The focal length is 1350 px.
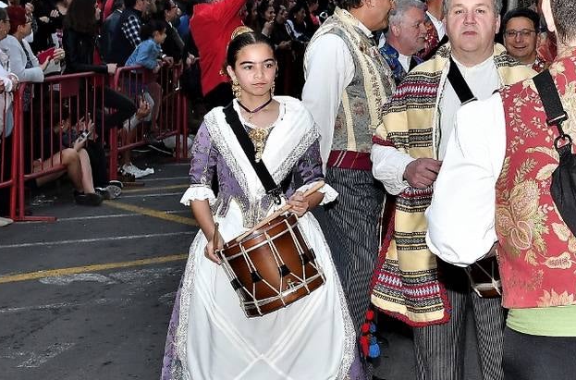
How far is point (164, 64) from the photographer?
14.4 m

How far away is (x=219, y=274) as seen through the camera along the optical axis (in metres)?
5.32

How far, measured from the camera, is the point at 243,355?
17.3ft

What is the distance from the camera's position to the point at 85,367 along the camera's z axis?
690cm

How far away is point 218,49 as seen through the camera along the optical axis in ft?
34.0

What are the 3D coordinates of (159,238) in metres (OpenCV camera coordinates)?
(-0.97, 0.36, 10.39)

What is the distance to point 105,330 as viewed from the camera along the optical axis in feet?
25.0

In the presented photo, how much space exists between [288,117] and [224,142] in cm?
28

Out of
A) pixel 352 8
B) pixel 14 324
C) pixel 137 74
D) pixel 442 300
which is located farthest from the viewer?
pixel 137 74

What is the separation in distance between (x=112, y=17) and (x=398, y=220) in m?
9.13

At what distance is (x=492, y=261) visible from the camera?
15.0 ft

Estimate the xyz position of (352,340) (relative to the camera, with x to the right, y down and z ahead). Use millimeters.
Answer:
(261, 602, 5460)

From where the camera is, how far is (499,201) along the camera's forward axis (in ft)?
10.9

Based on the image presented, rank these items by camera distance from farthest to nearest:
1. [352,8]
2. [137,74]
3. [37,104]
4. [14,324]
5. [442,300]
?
[137,74] > [37,104] > [14,324] > [352,8] > [442,300]

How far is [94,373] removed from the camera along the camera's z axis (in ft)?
22.3

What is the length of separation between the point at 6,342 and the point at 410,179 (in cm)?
333

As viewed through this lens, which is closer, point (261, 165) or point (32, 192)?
point (261, 165)

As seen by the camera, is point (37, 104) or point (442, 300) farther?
point (37, 104)

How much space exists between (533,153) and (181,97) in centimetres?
1215

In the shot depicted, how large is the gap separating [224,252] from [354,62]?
155 cm

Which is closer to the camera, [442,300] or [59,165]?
[442,300]

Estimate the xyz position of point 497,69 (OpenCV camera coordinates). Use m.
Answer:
(0.80, -0.46, 5.13)

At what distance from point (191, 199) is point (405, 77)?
97 centimetres
